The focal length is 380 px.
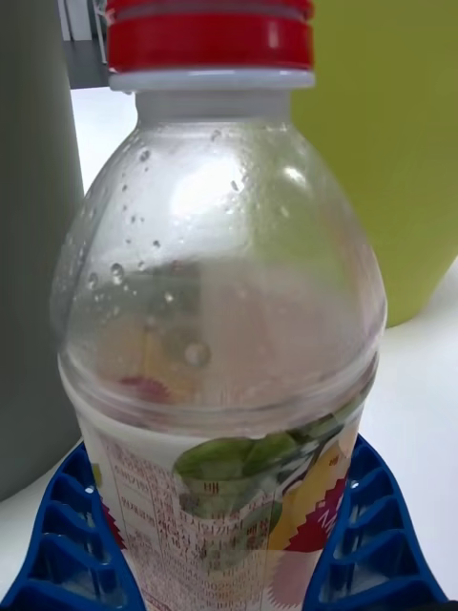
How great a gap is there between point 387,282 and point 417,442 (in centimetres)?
10.2

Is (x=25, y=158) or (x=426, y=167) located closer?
(x=25, y=158)

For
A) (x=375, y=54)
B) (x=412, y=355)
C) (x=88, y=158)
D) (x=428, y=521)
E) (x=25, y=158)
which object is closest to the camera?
(x=25, y=158)

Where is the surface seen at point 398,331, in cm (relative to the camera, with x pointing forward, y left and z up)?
(28.2, -12.9, -1.8)

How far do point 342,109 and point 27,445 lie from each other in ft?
0.721

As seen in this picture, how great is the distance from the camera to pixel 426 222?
21.8 centimetres

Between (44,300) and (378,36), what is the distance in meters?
0.173

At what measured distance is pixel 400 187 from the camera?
0.199 m

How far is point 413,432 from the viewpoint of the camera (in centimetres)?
22.2

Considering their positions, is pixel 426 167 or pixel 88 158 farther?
pixel 88 158

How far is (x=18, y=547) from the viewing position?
0.174m

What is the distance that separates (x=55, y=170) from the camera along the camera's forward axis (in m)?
0.134

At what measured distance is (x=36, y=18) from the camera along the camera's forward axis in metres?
0.109

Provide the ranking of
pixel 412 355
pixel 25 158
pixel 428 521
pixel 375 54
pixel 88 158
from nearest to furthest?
pixel 25 158
pixel 375 54
pixel 428 521
pixel 412 355
pixel 88 158

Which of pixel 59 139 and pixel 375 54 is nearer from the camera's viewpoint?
pixel 59 139

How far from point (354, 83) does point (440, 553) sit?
0.733 ft

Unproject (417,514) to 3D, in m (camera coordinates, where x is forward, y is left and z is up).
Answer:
(0.189, -0.097, -0.105)

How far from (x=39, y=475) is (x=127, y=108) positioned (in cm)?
64.5

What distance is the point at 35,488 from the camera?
19.4cm

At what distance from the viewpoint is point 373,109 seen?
0.173 m

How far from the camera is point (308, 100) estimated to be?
0.185 metres

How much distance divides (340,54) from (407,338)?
0.640 feet

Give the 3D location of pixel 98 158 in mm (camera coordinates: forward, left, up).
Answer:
(483, 167, 193)
